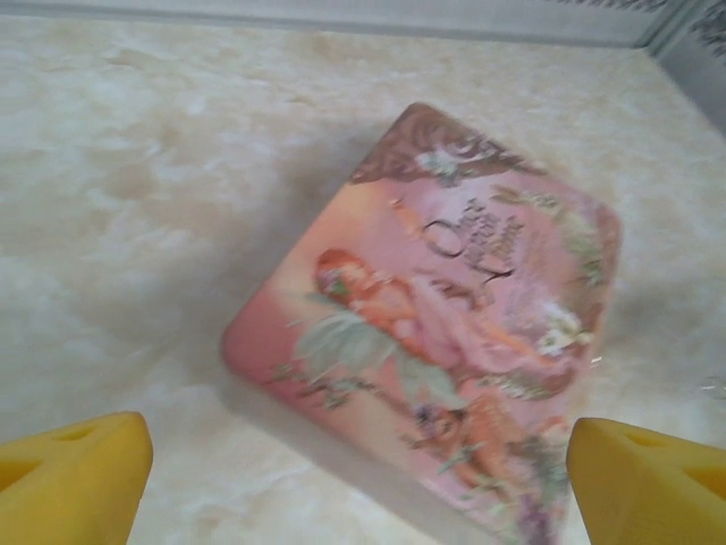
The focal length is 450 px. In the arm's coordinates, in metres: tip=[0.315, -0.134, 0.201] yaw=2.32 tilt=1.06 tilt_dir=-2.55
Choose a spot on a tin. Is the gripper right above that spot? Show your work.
Tin: at (431, 341)
Spot straight below the gripper: (265, 519)
Offset right in the picture ≈ 0.068 m
Offset up in the picture ≈ 0.077 m
Picture right, in the arm's axes = (cos(yaw), sin(yaw)) = (cos(2.32), sin(2.32)) = (-0.681, 0.732)
Picture up, in the arm's axes = (-sin(yaw), cos(yaw)) = (-0.732, -0.681)
Move = offset right × picture right + offset up × picture up = 0.068 × (-0.681, 0.732) + 0.077 × (-0.732, -0.681) = (-0.103, -0.003) m
Goal = tip + move = (0.315, -0.134) + (-0.103, -0.003) = (0.212, -0.137) m
Length of the move = √((-0.103)² + (-0.003)²) = 0.103 m
Lined up (within 0.02 m)? 0.103 ≥ 0.02, so no
